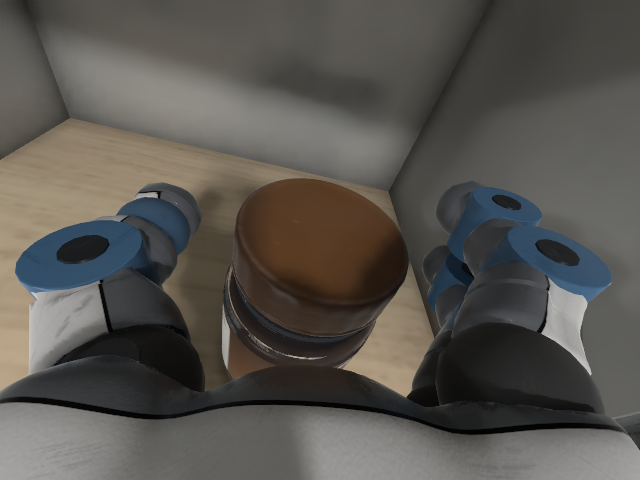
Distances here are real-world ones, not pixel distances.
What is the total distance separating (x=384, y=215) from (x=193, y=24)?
26.6 centimetres

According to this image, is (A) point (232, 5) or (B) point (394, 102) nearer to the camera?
(A) point (232, 5)

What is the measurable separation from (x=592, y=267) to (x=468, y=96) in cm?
23.4

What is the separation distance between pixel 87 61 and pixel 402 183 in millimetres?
358

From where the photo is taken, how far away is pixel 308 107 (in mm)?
300

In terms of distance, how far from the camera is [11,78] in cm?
23.6

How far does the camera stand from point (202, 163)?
0.312m

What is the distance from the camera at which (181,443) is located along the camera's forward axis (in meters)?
0.031

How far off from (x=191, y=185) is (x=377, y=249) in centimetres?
24.0

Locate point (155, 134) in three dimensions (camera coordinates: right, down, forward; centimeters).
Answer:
(-19.5, -12.5, 32.1)

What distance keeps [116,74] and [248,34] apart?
0.474ft

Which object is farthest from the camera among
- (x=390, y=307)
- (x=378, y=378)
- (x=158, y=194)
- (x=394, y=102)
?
(x=394, y=102)

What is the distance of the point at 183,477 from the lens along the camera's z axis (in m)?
0.027

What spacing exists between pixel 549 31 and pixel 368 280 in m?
0.212

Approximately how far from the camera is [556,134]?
0.157m

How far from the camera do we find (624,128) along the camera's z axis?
0.126m

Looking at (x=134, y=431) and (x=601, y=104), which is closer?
(x=134, y=431)

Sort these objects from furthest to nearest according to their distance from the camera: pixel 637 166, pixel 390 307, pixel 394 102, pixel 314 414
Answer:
1. pixel 394 102
2. pixel 390 307
3. pixel 637 166
4. pixel 314 414

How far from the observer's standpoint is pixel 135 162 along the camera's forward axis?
283 millimetres

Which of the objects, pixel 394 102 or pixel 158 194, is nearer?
pixel 158 194

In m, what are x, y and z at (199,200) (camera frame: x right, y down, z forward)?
(-0.119, -0.039, 0.269)

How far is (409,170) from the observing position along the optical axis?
329mm

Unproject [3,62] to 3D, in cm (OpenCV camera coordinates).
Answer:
(-26.6, -14.9, 22.8)
